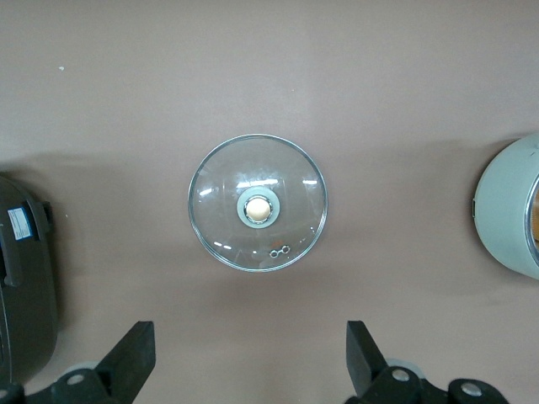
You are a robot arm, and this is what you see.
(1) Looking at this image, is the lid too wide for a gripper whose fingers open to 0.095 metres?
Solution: yes
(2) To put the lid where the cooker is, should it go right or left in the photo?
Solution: left
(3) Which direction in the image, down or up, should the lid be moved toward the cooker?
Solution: down
